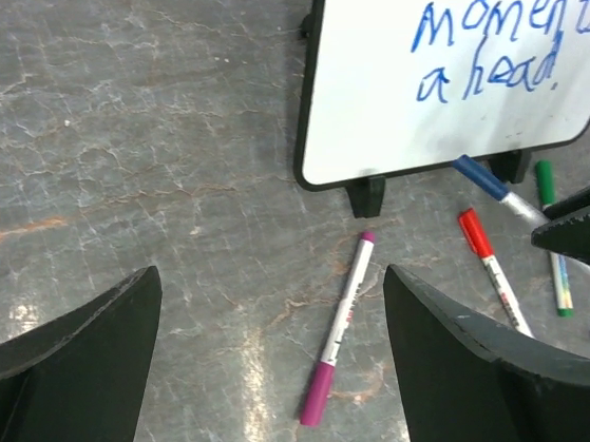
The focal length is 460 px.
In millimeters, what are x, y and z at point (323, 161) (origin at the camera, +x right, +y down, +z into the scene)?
(19, -39, 307)

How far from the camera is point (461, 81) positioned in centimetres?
32.1

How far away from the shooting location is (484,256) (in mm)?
378

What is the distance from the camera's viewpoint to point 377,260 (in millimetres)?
349

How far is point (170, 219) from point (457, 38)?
22.0 cm

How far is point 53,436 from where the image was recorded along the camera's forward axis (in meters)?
0.084

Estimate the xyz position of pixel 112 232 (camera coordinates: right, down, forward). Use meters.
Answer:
(-0.115, 0.007, 0.283)

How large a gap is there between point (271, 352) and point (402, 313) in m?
0.178

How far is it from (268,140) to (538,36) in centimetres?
20.5

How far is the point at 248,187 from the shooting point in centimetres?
32.3

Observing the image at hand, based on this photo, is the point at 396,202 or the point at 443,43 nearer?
the point at 443,43

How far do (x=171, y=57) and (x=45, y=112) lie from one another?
0.306 feet

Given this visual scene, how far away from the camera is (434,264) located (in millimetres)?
367

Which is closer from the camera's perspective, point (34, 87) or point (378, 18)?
point (378, 18)

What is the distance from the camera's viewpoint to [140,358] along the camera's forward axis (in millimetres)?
129

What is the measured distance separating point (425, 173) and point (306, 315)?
6.29 inches

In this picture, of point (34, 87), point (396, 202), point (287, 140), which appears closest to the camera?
point (34, 87)

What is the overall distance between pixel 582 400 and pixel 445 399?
0.053 m

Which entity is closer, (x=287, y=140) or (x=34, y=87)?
(x=34, y=87)

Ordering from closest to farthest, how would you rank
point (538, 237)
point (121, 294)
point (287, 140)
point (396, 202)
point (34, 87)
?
1. point (121, 294)
2. point (34, 87)
3. point (538, 237)
4. point (287, 140)
5. point (396, 202)

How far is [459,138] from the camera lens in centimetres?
35.4

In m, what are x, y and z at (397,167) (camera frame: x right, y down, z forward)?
(0.075, -0.040, 0.342)

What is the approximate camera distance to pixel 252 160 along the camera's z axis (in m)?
0.329
